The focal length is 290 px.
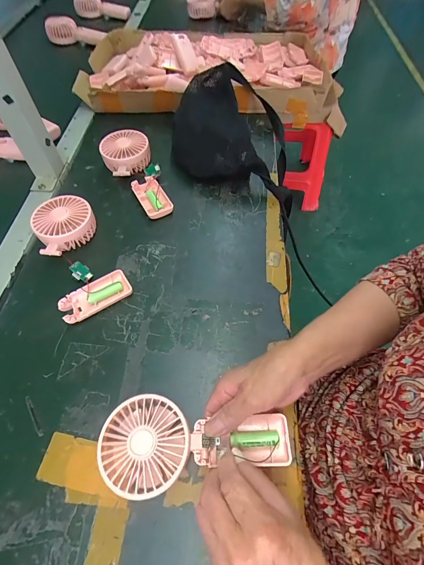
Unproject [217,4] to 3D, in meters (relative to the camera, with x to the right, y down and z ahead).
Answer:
(0.017, -0.852, 0.902)

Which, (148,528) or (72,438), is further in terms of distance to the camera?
(72,438)

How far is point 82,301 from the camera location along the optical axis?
41.2 centimetres

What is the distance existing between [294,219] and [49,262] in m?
1.261

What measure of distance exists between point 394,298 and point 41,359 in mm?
429

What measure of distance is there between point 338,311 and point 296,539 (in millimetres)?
207

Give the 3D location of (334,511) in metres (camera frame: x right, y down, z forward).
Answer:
(0.126, 0.235, 0.302)

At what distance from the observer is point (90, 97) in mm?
623

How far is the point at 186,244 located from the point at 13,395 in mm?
298

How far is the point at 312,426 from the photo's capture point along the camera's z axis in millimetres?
385

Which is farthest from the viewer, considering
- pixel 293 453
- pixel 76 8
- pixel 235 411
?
pixel 76 8

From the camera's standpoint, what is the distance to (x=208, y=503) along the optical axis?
0.232m

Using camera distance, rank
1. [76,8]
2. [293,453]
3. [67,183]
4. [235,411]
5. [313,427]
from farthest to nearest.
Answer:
[76,8], [67,183], [313,427], [293,453], [235,411]

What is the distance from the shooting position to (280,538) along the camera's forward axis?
20.4cm

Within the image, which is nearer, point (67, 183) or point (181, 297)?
point (181, 297)

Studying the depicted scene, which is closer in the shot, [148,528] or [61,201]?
[148,528]

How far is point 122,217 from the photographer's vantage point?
0.500 m

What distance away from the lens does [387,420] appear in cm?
25.1

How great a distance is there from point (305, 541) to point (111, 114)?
781 mm

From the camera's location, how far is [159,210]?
489 mm

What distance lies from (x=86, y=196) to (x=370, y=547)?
23.62 inches

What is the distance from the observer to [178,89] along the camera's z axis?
62.7 centimetres

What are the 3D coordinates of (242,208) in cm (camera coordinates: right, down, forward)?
(5.3, -12.6, 50.1)
